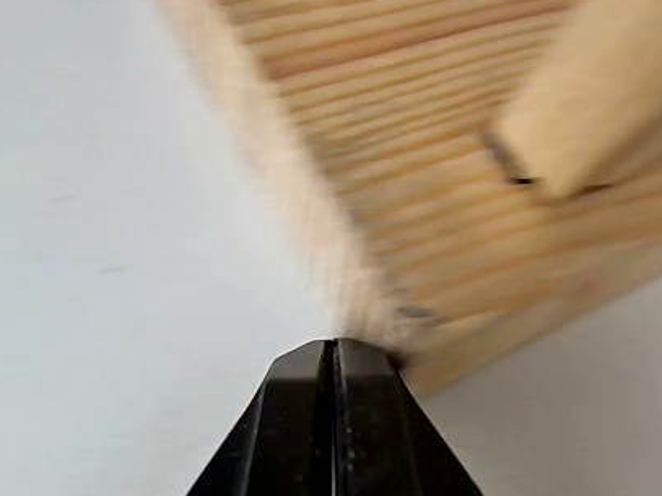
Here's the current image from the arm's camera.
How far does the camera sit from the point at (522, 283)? Seen from the camera, the point at (522, 283) lies at a depth of 94 millimeters.
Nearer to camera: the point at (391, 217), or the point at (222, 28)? Between the point at (391, 217) and the point at (222, 28), the one more in the foreground is the point at (391, 217).
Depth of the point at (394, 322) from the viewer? Measured from the camera, the point at (394, 322) is 88 millimeters away.
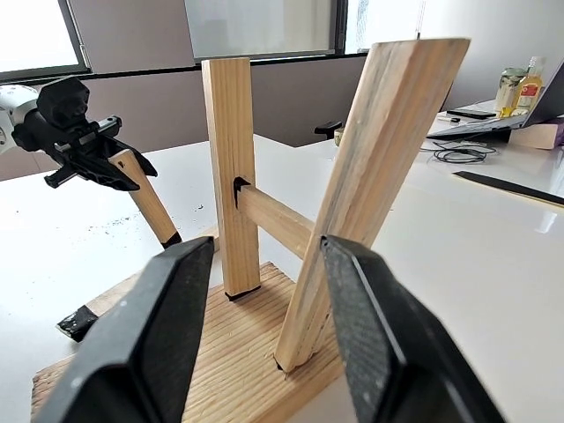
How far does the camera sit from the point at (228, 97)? Seen from the camera, the point at (228, 97) lies at a depth of 214 millimeters.
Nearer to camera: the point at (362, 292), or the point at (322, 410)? Between the point at (362, 292) and the point at (322, 410), the one more in the foreground is the point at (362, 292).
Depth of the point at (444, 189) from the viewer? Measured from the camera, the point at (444, 189) is 502 millimeters away.
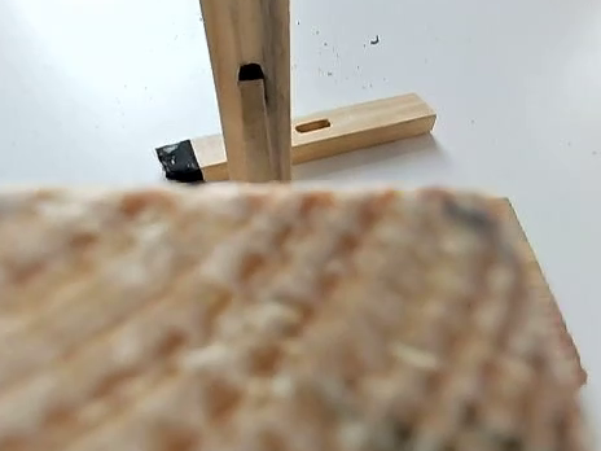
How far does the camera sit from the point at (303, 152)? Seen from the camera, the point at (303, 152) lies at a depth of 324 millimeters.
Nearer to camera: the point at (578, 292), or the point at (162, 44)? Between the point at (578, 292) and the point at (162, 44), the one more in the foreground is the point at (578, 292).
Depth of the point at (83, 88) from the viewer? Measured from the camera, the point at (83, 88) is 353 millimeters away.
